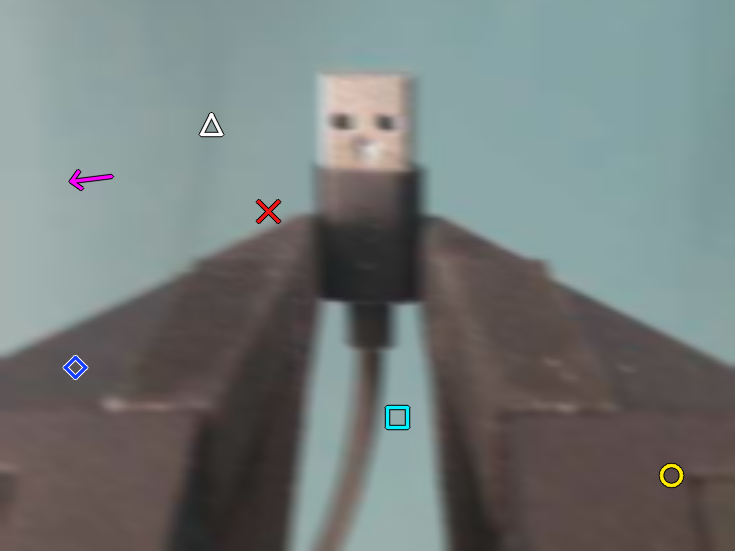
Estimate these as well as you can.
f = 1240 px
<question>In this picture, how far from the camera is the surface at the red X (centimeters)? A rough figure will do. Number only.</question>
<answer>26</answer>
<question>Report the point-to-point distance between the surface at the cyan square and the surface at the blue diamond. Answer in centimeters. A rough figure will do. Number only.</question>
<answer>19</answer>
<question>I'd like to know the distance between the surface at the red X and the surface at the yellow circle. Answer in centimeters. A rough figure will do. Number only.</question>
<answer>19</answer>
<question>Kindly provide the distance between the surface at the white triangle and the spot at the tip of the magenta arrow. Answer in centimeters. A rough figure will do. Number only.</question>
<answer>3</answer>
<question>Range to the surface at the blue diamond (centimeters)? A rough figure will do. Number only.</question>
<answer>9</answer>
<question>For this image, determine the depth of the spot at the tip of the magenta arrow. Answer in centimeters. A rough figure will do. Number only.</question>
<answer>26</answer>
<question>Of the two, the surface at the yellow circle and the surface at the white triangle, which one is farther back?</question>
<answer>surface at the white triangle</answer>
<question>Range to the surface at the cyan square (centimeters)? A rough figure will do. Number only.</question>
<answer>27</answer>
